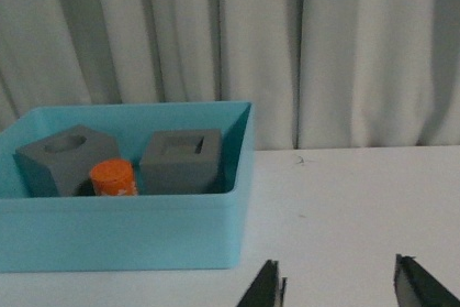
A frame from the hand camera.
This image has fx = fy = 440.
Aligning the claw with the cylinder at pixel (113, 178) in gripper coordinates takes 198 millimetres left and 182 millimetres down.
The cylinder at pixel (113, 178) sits 430 millimetres from the gripper's fingertips.
